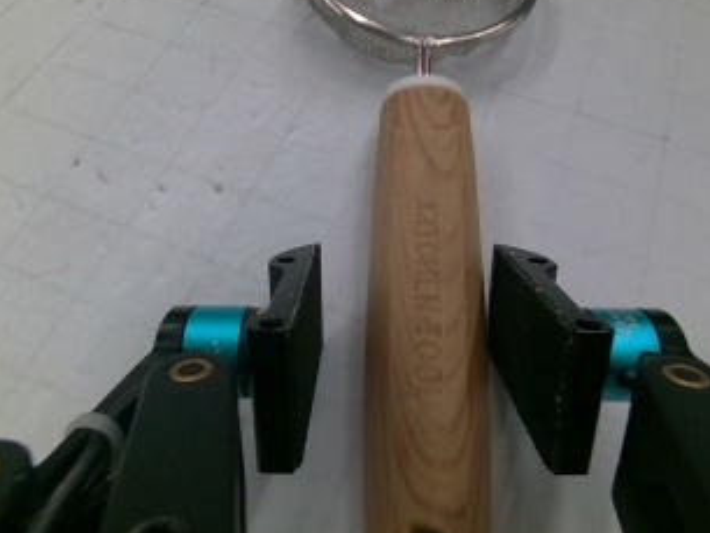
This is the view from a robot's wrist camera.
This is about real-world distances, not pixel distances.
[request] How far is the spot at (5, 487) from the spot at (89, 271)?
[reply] About 7.7 centimeters.
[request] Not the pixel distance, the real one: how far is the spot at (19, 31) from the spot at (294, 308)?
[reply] Around 14.9 centimeters, point to point.
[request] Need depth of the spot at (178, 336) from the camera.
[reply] Close to 7.5 centimeters.
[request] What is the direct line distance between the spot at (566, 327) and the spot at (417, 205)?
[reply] Roughly 3.6 centimeters in a straight line.
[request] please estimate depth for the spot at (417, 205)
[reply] Approximately 9.3 centimeters.
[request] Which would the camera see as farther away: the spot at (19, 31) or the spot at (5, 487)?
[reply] The spot at (19, 31).
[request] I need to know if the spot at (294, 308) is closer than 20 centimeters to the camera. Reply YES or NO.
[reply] YES.
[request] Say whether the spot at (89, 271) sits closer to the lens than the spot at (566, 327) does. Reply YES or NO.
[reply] NO.
